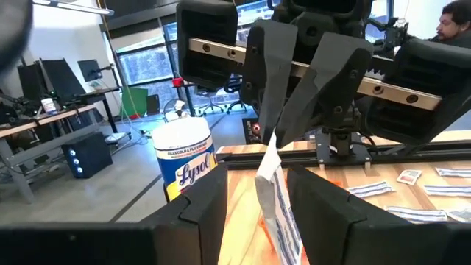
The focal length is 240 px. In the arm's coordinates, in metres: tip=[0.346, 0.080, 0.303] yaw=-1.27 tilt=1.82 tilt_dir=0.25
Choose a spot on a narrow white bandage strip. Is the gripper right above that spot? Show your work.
Narrow white bandage strip: at (277, 210)
Going straight down, the gripper lands at: (266, 213)
Gap right in the image ≈ 0.006 m
Gap up in the image ≈ -0.002 m
Image right, in the arm's axes = (cos(yaw), sin(yaw)) = (cos(-1.27), sin(-1.27)) = (0.296, -0.955)
Image up, in the arm's axes = (-sin(yaw), cos(yaw)) = (0.955, 0.296)
Move = gap right * image right + gap up * image up = 0.006 * (0.296, -0.955) + (-0.002) * (0.955, 0.296) = (0.000, -0.006) m
Goal = tip + move = (0.346, 0.080) + (0.000, -0.006) = (0.346, 0.074) m
Length of the move = sqrt(0.000^2 + (-0.006)^2) = 0.006 m
Lined up (within 0.02 m)? 0.006 < 0.02, so yes
